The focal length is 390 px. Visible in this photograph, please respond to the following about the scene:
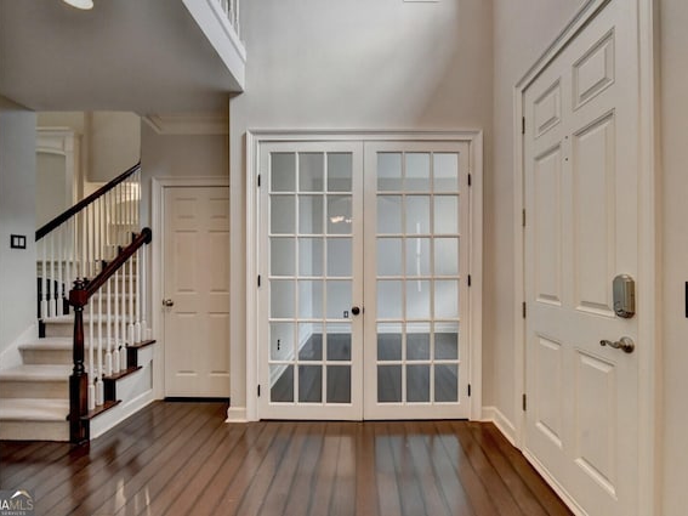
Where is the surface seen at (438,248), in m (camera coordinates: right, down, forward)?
(0.76, -0.08, 3.11)

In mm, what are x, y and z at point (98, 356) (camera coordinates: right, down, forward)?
(-1894, 759, 2993)

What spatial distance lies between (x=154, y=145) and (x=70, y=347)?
6.38 ft

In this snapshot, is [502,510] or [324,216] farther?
[324,216]

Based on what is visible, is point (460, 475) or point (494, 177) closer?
point (460, 475)

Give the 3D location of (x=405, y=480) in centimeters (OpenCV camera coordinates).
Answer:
(36, 130, 226)

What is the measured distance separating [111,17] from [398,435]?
3229 mm

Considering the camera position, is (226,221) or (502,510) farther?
(226,221)

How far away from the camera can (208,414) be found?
328 centimetres

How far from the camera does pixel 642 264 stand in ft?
4.85

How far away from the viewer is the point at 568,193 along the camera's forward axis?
6.60 ft

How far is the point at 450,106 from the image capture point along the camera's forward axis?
3.10m

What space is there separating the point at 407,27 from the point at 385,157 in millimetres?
1060

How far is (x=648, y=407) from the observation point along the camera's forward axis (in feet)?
4.75

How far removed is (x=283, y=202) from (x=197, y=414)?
1937mm

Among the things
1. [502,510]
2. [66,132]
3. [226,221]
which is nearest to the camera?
[502,510]

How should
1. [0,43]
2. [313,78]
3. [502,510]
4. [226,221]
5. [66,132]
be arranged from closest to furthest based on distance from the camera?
1. [502,510]
2. [0,43]
3. [313,78]
4. [226,221]
5. [66,132]

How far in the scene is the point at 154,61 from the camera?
2637 mm

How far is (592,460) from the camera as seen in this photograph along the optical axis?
181 centimetres

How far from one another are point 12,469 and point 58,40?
2666 mm

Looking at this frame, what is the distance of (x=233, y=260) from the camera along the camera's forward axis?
312cm

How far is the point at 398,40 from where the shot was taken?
122 inches

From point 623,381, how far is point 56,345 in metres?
4.02
